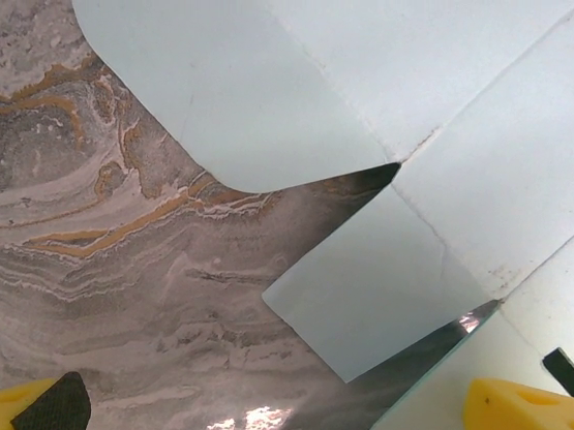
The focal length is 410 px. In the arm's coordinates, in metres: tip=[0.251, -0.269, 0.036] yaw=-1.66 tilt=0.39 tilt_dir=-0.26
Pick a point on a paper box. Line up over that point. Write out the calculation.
Paper box: at (509, 176)
Spot straight below the gripper: (266, 369)
Error right in the picture: about 0.055 m
Error up in the picture: about 0.052 m
Picture right, in the arm's axes = (cos(yaw), sin(yaw)) = (cos(-1.66), sin(-1.66)) = (-0.089, -0.996)
Picture up, in the arm's axes = (-sin(yaw), cos(yaw)) = (0.996, -0.089)
Move = error right * picture right + error up * picture up = 0.055 * (-0.089, -0.996) + 0.052 * (0.996, -0.089) = (0.047, -0.059) m
New position = tip + move = (0.251, -0.269) + (0.047, -0.059) = (0.298, -0.328) m
Length of the move = sqrt(0.047^2 + (-0.059)^2) = 0.075 m
Lined up to begin with (within 0.02 m)? 0.075 >= 0.02, so no
